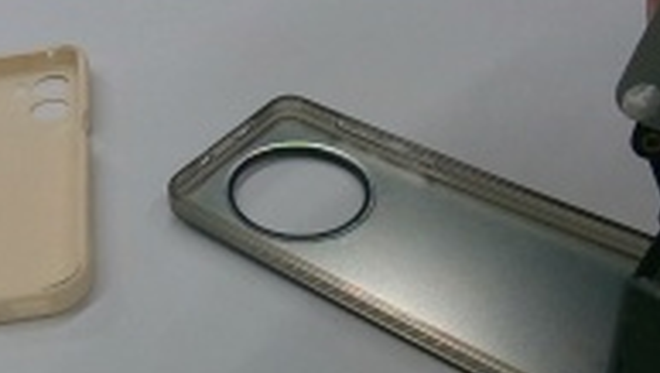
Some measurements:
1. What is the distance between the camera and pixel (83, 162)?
About 0.286 m from the camera.
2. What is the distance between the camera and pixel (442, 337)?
About 0.233 m from the camera.
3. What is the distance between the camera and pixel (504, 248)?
About 0.268 m from the camera.
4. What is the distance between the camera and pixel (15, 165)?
About 0.293 m from the camera.
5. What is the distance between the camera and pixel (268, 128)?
About 0.320 m from the camera.
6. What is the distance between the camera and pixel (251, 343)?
About 0.226 m from the camera.
